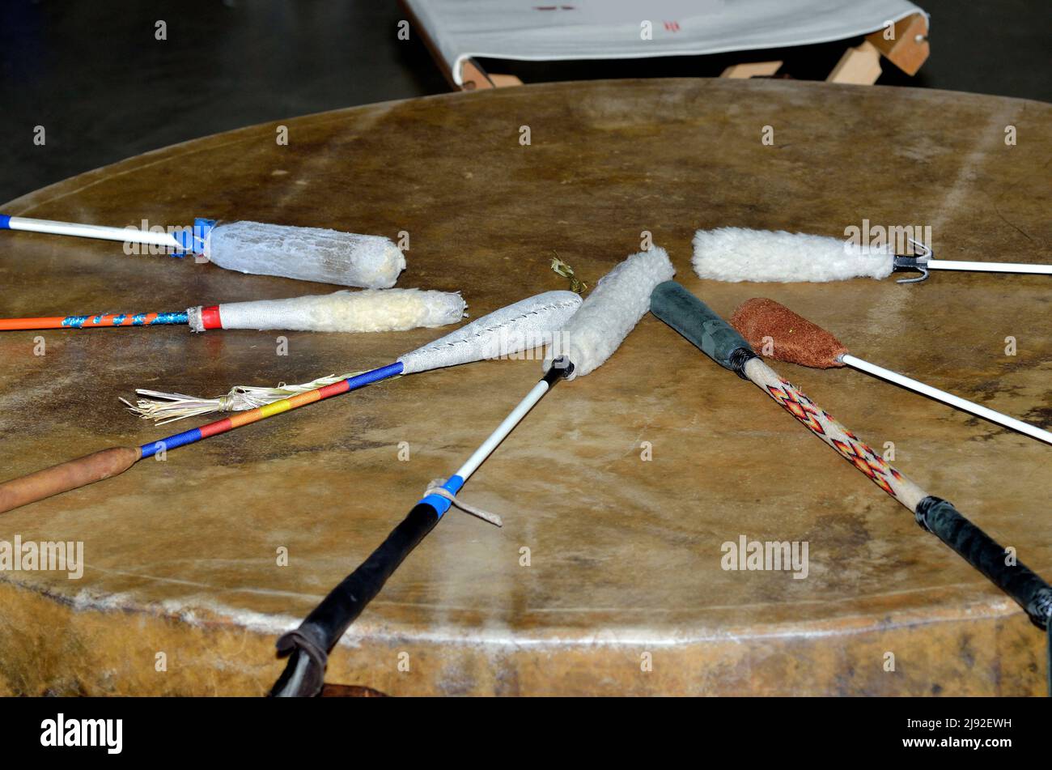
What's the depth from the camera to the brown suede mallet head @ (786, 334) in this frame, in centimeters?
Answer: 99.1 centimeters
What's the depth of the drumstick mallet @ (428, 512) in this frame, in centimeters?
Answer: 85.4 centimeters
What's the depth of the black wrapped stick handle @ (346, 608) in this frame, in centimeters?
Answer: 79.4 centimeters
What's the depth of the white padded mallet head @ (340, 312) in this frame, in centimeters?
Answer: 103.8 centimeters
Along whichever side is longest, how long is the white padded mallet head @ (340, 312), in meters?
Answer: 0.158 meters
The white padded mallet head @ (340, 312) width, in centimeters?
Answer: 2.2 centimeters
